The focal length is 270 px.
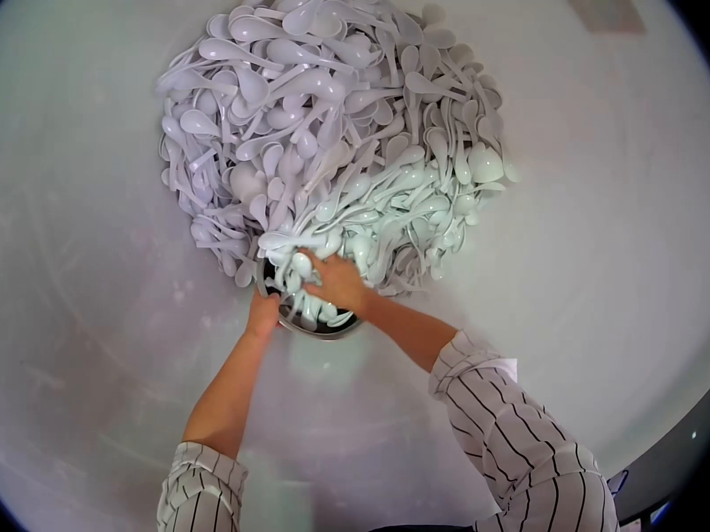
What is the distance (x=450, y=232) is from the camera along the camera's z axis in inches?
23.08

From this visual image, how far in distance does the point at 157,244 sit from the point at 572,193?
748 mm

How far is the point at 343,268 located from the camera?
1.584ft

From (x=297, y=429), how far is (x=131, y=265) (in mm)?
407

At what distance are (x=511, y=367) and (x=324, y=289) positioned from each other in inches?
12.99

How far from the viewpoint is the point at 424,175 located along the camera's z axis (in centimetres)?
49.3

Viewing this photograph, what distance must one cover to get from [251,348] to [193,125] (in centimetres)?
35.0

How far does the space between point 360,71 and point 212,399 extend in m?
0.49

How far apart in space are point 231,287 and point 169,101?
39.6cm

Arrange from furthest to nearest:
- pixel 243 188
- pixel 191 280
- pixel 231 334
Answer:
pixel 231 334, pixel 191 280, pixel 243 188

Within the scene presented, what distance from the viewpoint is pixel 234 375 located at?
0.33 metres

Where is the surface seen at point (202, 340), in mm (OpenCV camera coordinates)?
(-275, 141, 431)

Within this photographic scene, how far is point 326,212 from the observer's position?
495mm

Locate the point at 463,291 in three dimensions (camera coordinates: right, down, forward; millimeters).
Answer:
(236, 57, 558)

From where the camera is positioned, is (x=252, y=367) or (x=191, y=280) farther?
(x=191, y=280)

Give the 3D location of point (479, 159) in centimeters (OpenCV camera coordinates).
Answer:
(24.6, -20.3, 46.2)

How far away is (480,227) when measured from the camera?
55.9 cm

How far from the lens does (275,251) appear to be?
1.555 ft

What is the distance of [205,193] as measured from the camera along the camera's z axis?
0.45m

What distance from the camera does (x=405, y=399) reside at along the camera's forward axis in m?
0.50

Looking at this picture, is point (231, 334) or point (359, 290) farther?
point (231, 334)

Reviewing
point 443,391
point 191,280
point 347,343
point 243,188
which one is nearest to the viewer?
point 443,391

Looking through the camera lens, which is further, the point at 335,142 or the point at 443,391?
the point at 335,142
